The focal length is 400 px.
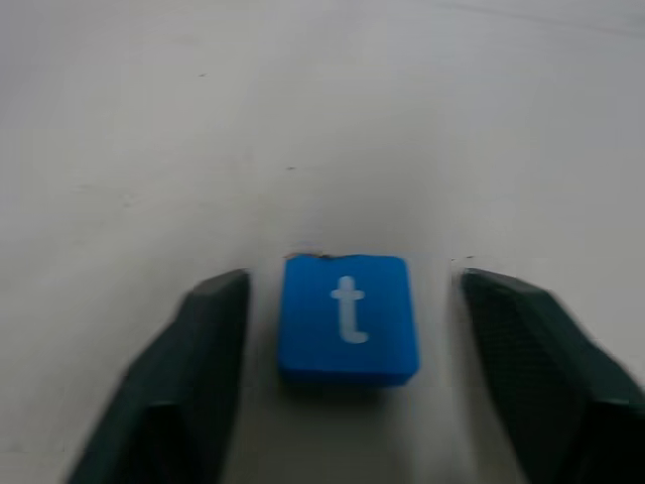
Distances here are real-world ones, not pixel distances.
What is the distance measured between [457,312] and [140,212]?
0.287 ft

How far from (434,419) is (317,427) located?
2.4 centimetres

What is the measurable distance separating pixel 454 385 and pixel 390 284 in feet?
0.085

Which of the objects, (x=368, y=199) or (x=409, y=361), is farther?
(x=368, y=199)

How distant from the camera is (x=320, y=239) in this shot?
108mm

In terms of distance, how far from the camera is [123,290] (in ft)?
0.309

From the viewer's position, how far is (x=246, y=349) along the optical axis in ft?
0.293

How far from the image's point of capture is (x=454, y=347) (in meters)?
0.092

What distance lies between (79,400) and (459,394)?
0.079 m

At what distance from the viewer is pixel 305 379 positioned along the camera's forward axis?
8.0 cm

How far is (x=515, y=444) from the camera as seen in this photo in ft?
0.240

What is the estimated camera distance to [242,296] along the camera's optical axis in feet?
0.305

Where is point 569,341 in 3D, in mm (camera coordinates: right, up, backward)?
(42, -17, -66)

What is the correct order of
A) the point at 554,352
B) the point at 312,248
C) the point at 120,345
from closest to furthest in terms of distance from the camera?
the point at 554,352
the point at 120,345
the point at 312,248

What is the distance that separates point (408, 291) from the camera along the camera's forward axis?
0.290 feet

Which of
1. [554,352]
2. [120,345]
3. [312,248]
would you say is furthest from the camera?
[312,248]

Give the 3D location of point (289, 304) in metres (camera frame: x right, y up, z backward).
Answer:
(-0.006, -0.013, -0.086)

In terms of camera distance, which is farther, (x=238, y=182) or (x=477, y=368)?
(x=238, y=182)

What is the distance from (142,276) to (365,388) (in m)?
0.059

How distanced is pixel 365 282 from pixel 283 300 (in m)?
0.019

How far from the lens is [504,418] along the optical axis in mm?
77

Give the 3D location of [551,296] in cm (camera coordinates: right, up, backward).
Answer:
(4.6, -1.1, -7.7)

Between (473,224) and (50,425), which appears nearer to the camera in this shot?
(50,425)
